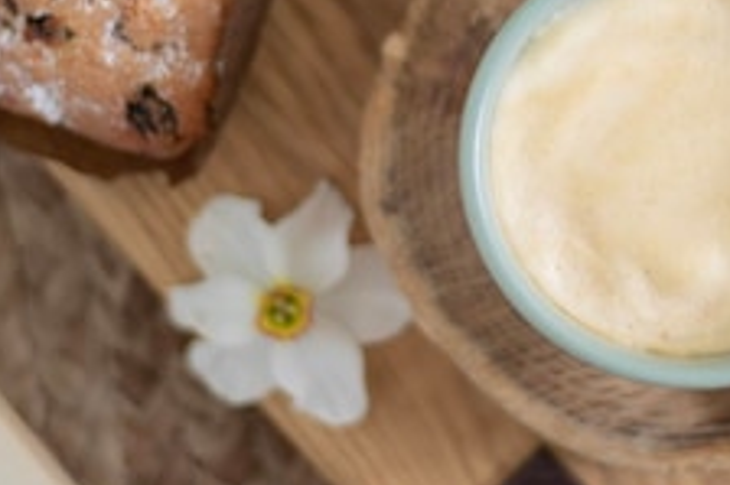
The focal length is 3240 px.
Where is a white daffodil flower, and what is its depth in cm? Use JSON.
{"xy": [285, 304], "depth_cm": 71.1}
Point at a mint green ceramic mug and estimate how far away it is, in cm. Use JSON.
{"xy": [695, 177], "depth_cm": 63.7}
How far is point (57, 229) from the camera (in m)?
0.770
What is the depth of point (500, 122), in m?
0.638
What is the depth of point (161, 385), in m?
0.763
